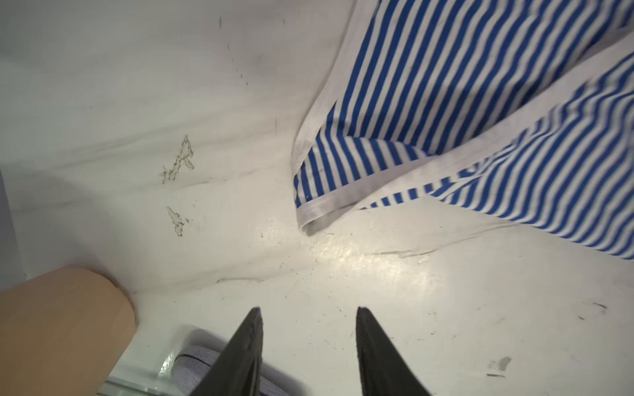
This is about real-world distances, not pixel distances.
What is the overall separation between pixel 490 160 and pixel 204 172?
0.732 ft

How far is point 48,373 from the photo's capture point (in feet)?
0.530

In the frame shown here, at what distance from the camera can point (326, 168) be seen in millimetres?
176

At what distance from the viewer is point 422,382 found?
237 millimetres

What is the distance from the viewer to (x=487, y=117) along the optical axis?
6.09 inches

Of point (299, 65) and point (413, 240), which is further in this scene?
point (413, 240)

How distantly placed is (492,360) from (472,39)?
26.8 centimetres

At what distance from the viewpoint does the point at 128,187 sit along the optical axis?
0.201 meters

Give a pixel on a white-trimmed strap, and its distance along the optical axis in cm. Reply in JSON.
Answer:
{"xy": [342, 202], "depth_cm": 18.0}

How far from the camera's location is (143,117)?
18.0 centimetres

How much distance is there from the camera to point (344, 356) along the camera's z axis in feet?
0.779

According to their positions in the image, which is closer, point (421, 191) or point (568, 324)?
point (421, 191)

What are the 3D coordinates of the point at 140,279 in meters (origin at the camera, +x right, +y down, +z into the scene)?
(-0.180, 0.083, 0.234)

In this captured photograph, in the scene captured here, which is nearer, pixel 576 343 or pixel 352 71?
pixel 352 71

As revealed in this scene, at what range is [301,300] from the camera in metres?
0.220

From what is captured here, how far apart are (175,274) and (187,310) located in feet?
0.143

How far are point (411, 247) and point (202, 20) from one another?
0.226 metres

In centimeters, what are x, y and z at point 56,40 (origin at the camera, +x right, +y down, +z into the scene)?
(-19.3, -11.0, 16.8)
